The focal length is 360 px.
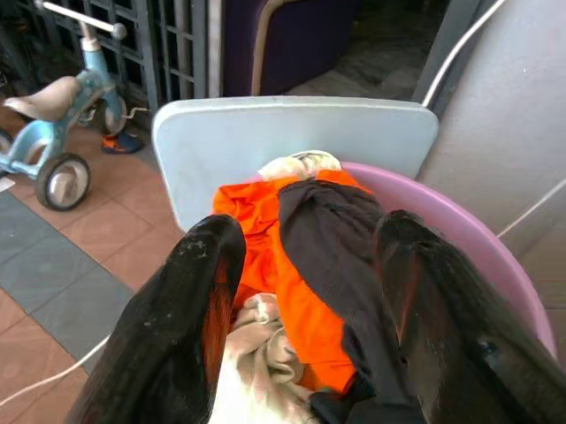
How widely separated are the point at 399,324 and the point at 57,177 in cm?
114.8

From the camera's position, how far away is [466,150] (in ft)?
2.90

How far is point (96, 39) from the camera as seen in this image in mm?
1115

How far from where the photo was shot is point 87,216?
1.08 m

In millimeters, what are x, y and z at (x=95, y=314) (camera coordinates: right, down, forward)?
(-475, 253, 893)

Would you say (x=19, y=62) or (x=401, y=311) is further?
(x=19, y=62)

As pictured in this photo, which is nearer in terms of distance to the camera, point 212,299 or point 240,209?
point 212,299

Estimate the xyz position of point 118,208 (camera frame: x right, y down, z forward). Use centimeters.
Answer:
(-52.8, -1.3, 112.4)

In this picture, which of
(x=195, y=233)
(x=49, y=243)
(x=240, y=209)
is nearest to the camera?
(x=195, y=233)

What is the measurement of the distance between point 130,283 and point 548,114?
106.8 cm

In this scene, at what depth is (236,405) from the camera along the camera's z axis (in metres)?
0.25

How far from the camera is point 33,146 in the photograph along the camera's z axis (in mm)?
1095

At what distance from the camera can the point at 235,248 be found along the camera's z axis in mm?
92

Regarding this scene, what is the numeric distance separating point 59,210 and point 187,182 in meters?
0.83

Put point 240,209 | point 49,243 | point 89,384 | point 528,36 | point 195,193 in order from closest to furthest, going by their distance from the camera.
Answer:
point 89,384
point 240,209
point 195,193
point 528,36
point 49,243

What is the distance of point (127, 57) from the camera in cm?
122.2

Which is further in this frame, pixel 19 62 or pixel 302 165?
pixel 19 62

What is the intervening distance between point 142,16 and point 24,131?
497mm

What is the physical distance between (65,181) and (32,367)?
1.633 feet

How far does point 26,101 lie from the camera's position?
994 millimetres

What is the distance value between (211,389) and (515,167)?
961mm

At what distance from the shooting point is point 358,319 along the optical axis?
26.5 centimetres

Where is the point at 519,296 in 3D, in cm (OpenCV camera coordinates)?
(23.4, 8.4, 36.0)
